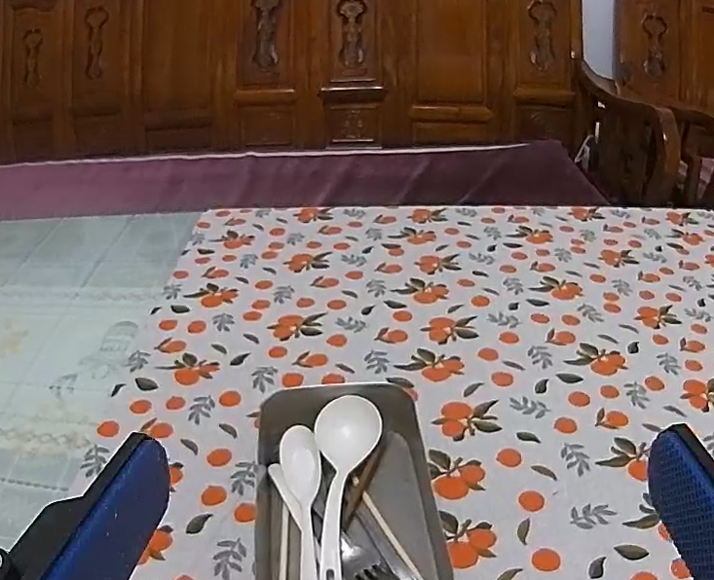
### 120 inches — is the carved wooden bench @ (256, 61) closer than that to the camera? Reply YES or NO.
YES

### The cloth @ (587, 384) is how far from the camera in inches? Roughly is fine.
22

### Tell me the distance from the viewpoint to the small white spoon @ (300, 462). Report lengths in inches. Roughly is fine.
17

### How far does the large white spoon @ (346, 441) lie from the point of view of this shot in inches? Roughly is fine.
18

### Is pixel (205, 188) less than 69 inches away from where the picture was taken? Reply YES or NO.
YES

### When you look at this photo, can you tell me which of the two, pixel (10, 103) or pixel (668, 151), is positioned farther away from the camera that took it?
pixel (10, 103)

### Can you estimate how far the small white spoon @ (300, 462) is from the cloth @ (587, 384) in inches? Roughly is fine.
11

